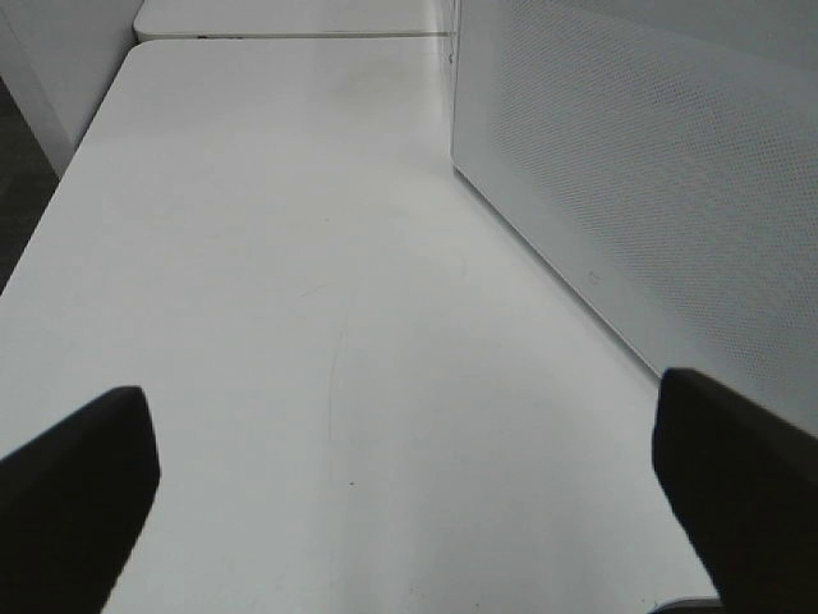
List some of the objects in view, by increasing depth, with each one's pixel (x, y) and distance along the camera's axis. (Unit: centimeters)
gray panel: [661, 156], 33.7 cm
gray panel: [59, 59], 57.7 cm

